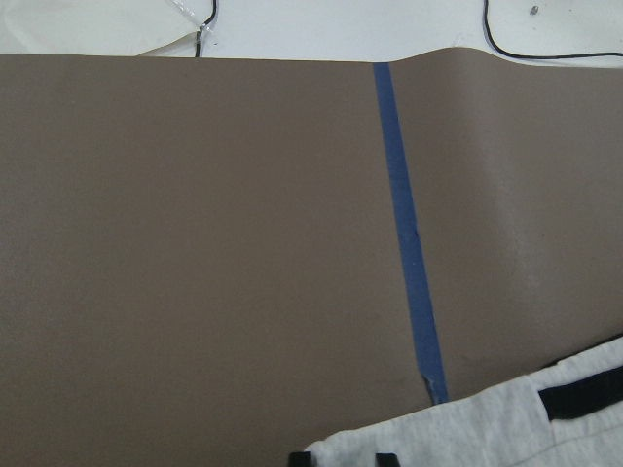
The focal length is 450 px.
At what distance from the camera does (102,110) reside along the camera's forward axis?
10.16 inches

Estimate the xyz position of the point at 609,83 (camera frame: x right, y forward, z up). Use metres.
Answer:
(0.190, 0.288, 0.098)

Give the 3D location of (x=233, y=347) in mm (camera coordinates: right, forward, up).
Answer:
(-32, 184, -45)

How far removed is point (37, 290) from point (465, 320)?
18.5 centimetres

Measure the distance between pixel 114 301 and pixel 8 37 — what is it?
1.322 ft

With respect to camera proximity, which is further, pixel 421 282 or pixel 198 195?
pixel 198 195

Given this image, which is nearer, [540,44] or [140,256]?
[140,256]

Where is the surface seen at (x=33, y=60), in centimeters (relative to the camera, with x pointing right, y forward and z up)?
(-17.4, 28.1, 10.9)

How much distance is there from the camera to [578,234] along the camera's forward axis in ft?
0.724

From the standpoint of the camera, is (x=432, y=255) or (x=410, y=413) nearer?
(x=410, y=413)

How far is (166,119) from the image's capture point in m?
0.256

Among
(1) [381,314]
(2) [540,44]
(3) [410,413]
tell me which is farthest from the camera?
(2) [540,44]

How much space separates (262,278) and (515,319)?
0.365 ft

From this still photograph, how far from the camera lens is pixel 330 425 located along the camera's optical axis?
16.9 centimetres

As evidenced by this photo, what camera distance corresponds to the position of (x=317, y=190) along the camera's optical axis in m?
0.231

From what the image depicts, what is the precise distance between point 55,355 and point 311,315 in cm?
10.4

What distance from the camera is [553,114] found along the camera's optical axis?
0.882ft

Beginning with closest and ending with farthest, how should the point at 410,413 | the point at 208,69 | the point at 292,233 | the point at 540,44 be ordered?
1. the point at 410,413
2. the point at 292,233
3. the point at 208,69
4. the point at 540,44

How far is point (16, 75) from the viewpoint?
27.3 cm

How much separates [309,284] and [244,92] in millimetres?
133

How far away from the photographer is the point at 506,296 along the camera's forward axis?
0.201 m

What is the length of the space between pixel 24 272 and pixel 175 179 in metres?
0.080

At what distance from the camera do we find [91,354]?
18.1 cm
